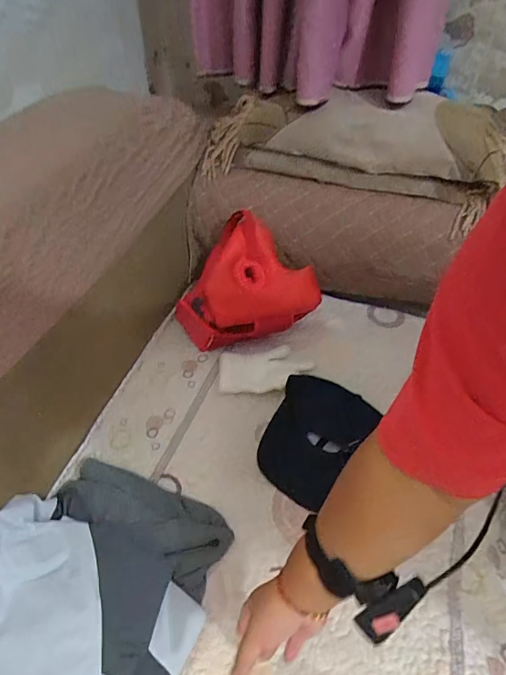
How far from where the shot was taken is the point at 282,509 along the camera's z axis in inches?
26.45

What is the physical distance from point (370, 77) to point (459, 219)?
1.440ft

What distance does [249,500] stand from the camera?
68.4cm

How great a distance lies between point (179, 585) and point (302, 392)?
13.95 inches

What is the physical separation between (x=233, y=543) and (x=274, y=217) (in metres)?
0.656

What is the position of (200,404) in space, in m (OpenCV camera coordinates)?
(-0.104, 0.132, 0.826)

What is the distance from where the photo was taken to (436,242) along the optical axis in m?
0.896

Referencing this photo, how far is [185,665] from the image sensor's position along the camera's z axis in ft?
1.762

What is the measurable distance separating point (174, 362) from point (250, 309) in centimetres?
19.6

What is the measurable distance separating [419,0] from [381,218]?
0.413 meters

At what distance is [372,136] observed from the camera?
3.140 feet

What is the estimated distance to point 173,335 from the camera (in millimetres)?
925

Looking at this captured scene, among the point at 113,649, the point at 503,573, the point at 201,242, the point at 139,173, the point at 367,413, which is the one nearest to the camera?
the point at 113,649

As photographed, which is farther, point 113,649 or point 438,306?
point 113,649

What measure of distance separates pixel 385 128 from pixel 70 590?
3.481ft

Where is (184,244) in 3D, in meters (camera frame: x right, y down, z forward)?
(-0.168, -0.228, 1.033)

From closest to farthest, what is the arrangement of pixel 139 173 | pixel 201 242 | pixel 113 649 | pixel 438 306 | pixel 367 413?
pixel 438 306 → pixel 113 649 → pixel 367 413 → pixel 139 173 → pixel 201 242

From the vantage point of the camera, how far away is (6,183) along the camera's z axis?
75.8 cm

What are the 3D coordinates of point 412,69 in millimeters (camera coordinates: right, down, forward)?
(366, -614, 963)

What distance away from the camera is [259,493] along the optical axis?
69.1 centimetres

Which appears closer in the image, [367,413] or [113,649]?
[113,649]

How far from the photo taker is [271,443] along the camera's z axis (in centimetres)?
73.4
